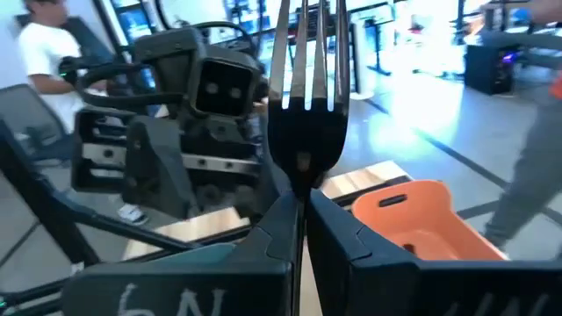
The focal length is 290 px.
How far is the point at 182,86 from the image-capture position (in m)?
0.24

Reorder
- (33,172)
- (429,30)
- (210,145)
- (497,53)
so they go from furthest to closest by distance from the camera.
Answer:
(429,30) > (497,53) > (33,172) > (210,145)

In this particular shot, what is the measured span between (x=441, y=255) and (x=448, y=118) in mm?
2667

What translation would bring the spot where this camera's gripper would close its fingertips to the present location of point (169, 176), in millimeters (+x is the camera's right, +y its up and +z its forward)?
(-68, 8, 40)

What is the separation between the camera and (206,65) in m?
0.20

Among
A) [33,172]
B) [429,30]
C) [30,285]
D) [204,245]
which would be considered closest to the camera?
[33,172]

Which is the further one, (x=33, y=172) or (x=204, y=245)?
(x=204, y=245)

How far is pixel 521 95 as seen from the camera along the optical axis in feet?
9.47

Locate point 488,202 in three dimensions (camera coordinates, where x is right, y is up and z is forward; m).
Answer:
(1.285, -0.284, 1.737)

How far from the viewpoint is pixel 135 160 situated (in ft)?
0.58

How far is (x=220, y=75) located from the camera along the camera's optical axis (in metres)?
0.21

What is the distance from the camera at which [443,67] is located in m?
3.97

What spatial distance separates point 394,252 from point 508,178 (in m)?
2.36

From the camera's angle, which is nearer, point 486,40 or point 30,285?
point 30,285

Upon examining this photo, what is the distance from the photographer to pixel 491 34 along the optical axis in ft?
10.03

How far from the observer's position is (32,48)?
1492mm

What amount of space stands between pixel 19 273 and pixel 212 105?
259.1 centimetres

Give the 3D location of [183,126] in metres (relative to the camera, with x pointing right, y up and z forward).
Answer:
(-0.070, 0.021, 0.208)

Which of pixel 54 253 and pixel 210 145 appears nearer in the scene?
pixel 210 145

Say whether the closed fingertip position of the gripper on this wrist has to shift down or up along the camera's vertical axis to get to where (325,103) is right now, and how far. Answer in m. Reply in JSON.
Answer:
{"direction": "up", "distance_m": 0.036}

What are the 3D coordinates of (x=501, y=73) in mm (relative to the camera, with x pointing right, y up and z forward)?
(2300, 855, 2922)

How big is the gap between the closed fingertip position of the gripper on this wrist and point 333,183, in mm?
708

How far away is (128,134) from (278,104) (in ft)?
0.40

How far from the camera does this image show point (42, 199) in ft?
1.58

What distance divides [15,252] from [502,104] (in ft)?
14.61

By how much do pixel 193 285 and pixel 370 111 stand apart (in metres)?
3.51

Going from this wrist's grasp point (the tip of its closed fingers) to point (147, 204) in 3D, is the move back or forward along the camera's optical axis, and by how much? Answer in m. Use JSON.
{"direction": "forward", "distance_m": 0.069}
